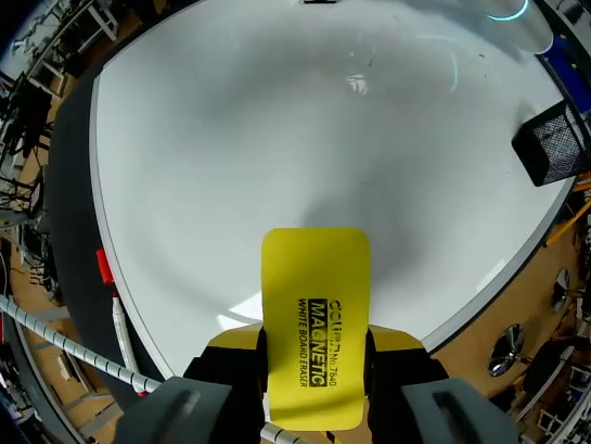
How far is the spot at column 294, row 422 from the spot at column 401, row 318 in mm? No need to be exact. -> 120 mm
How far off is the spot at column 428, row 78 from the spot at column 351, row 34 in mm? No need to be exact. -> 105 mm
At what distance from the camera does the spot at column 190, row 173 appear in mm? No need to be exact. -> 188 mm
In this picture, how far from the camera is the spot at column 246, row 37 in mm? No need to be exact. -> 206 mm
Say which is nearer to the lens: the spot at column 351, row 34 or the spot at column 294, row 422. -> The spot at column 294, row 422
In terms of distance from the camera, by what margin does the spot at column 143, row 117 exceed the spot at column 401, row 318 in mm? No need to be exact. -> 39 mm
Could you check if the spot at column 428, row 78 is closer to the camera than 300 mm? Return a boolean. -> True
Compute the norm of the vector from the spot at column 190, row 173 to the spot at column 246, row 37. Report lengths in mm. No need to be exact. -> 182 mm
